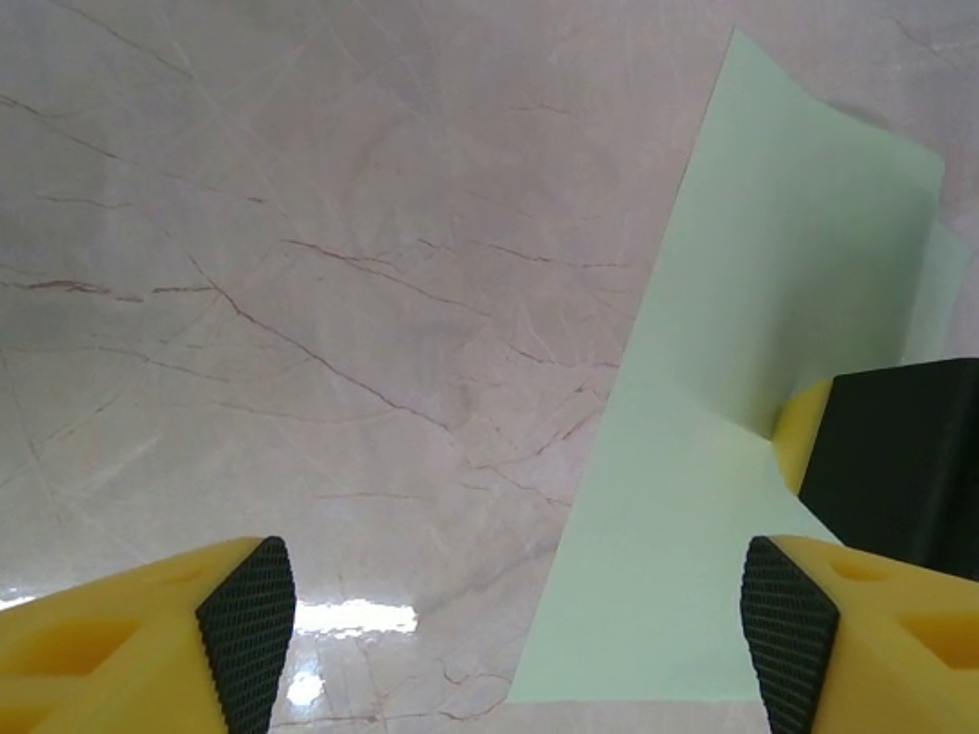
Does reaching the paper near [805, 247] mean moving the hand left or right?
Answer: right
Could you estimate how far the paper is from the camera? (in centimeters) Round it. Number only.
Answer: 23
